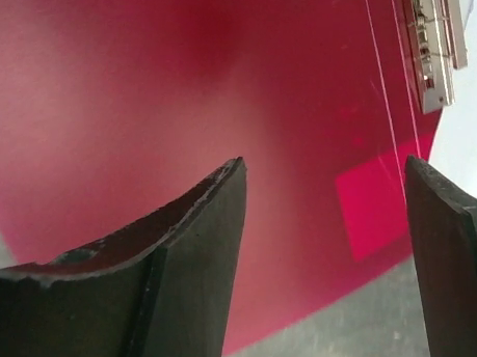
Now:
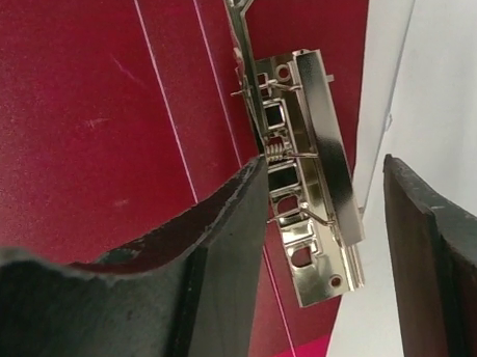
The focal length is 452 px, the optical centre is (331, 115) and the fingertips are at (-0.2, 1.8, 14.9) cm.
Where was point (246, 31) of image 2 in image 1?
out of view
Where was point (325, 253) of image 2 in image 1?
[440, 80]
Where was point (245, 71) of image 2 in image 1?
out of view
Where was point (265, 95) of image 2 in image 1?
out of view
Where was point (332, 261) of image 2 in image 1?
[440, 87]
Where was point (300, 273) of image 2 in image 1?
[426, 93]
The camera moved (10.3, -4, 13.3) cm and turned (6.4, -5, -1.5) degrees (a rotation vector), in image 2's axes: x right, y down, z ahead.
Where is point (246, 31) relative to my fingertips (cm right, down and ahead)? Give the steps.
Same point in image 1: out of view, so can't triangulate
Estimated depth ≈ 14.6 cm
Right of the camera = (x - centre x) * depth / focal length = (246 - 331) * 14.6 / 452 = -2.7 cm
Down from the camera = (y - centre y) * depth / focal length = (31 - 115) * 14.6 / 452 = -2.7 cm
From the fingertips = (right, down, depth) - fingertips = (-2.7, -2.7, 14.6) - (-0.2, 1.8, 14.9) = (-2.5, -4.5, -0.3) cm
Is that point where the fingertips would close? no
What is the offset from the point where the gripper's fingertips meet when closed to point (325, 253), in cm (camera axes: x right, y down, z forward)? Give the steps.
Same point in image 1: (440, 80)
Lens distortion: small
Without the rotation = (440, 80) rotated by (-6.4, 5, 1.5) degrees = (483, 134)
Parallax in x = 483 - 325 = 158 px
Pixels from centre = 483 - 331 = 152 px
Depth = (focal length * move right - pixels from centre * move ahead) / parallax = (452 * 10.3 - 152 * 13.3) / 158 = (4655.6 - 2021.6) / 158 = 2634 / 158 = 16.7 cm
Right of the camera = (x - centre x) * depth / focal length = (325 - 331) * 16.7 / 452 = -0.2 cm
Down from the camera = (y - centre y) * depth / focal length = (253 - 115) * 16.7 / 452 = 5.1 cm
From the fingertips = (right, down, depth) - fingertips = (-0.2, 5.1, 16.7) - (-0.2, 1.8, 14.9) = (0.0, 3.3, 1.8) cm
Is that point where the fingertips would close? no
